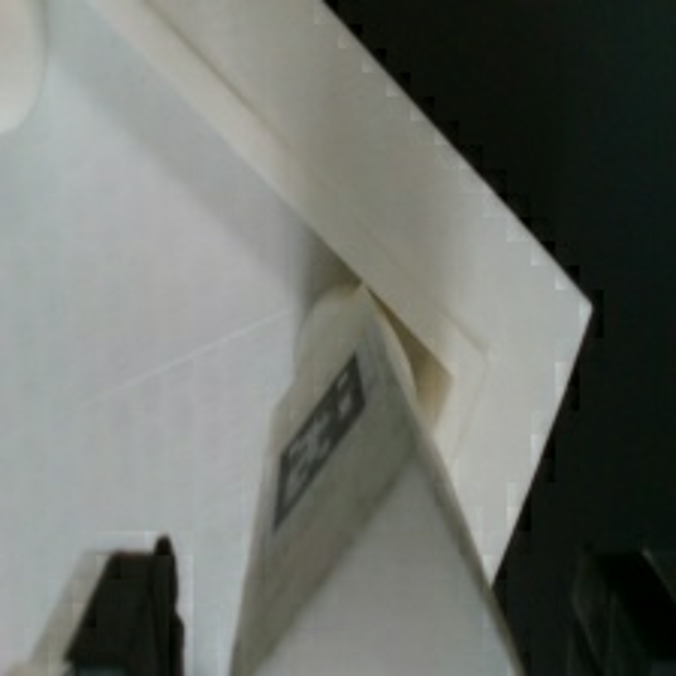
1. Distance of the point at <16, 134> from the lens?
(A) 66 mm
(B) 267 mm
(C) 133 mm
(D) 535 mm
C
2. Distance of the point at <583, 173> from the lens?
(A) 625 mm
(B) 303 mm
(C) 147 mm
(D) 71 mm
C
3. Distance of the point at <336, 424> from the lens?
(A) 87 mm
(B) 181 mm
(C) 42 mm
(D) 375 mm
A
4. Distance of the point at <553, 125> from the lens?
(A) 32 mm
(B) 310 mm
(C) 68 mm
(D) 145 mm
D
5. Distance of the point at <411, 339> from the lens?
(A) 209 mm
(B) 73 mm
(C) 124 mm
C
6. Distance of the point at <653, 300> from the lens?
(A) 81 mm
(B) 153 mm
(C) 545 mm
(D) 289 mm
B
